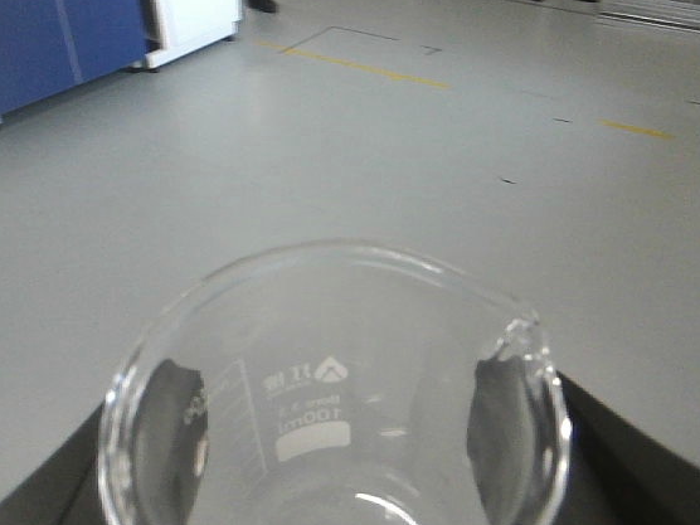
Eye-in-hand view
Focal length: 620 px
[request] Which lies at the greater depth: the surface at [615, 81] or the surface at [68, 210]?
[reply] The surface at [615, 81].
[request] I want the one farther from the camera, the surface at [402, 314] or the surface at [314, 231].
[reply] The surface at [314, 231].
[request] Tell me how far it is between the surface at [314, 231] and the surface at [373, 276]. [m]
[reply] Around 1.80 m.
